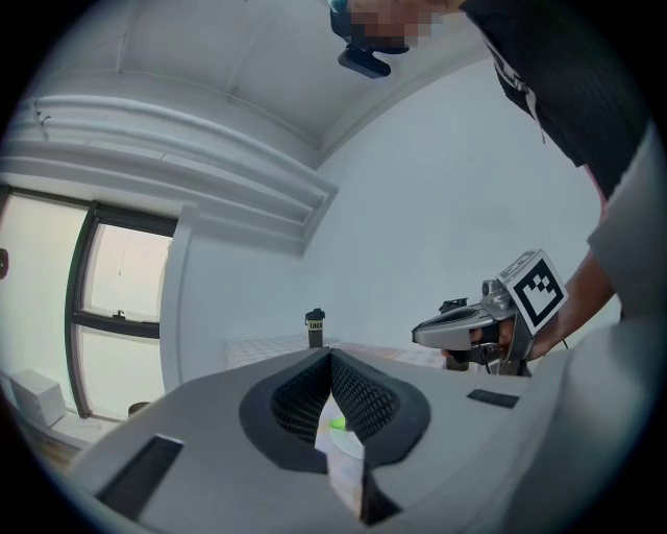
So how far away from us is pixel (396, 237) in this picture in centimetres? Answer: Pixel (396, 237) has a depth from the camera of 78.8 cm.
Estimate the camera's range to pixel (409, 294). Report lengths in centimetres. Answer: Pixel (409, 294) is at a depth of 70.0 cm.
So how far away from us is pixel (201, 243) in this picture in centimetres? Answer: The distance from the camera to pixel (201, 243) is 90.1 cm.
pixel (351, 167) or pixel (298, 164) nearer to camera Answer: Between pixel (351, 167) and pixel (298, 164), the lens is nearest to pixel (298, 164).
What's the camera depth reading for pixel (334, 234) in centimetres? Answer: Along the camera's viewing axis, pixel (334, 234) is 116.2 cm out.
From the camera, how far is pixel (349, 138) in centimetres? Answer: The distance between the camera and pixel (349, 138) comes out to 119.6 cm.
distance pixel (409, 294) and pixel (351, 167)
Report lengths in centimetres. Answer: In the real scene, pixel (409, 294) and pixel (351, 167) are separated by 102.9 cm, point to point.
